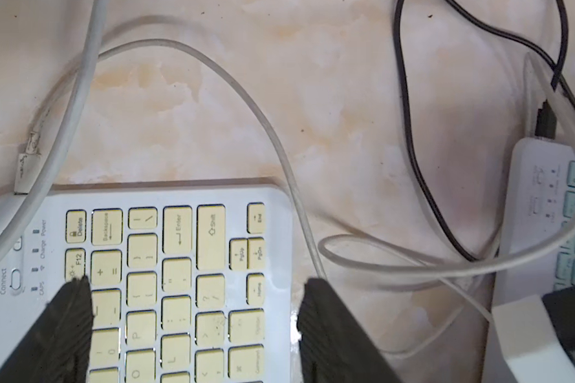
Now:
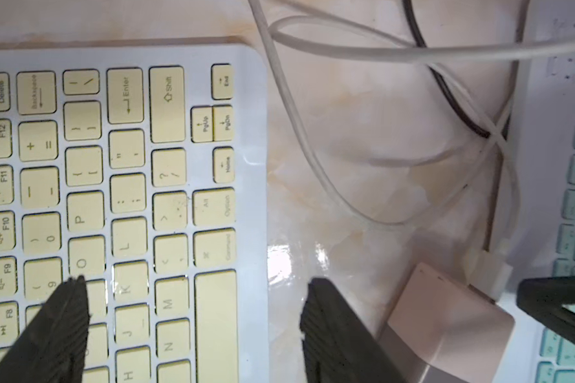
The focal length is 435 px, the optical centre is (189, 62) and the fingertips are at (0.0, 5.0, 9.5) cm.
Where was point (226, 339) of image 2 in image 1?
out of view
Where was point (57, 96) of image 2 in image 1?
[123, 230]
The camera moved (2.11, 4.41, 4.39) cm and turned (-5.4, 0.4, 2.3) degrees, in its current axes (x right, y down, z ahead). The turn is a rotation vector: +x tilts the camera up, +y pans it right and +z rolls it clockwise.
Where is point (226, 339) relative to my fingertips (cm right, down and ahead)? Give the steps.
Same point in image 1: out of view, so can't triangulate
Depth by eye ≈ 18.9 cm
Right of the camera ≈ 1.6 cm
Down from the camera ≈ 11.3 cm
Offset = (right, down, depth) − fingertips = (1.6, 11.3, 18.9) − (0.0, 5.0, 9.5) = (1.6, 6.3, 9.4) cm
Between the fingers? no
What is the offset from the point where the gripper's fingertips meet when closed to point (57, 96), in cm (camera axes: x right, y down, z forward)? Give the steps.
Same point in image 1: (123, 230)
Lens distortion: small, but non-square pixels can throw off triangulation
Depth by eye ≈ 17.1 cm
Right of the camera = (x − centre x) × depth / focal length = (57 − 189) × 17.1 / 435 = -5.2 cm
Down from the camera = (y − centre y) × depth / focal length = (96 − 62) × 17.1 / 435 = 1.3 cm
Offset = (right, down, depth) − fingertips = (-5.2, 1.3, 17.1) − (0.0, 5.0, 9.5) = (-5.2, -3.7, 7.6) cm
Between the fingers? no
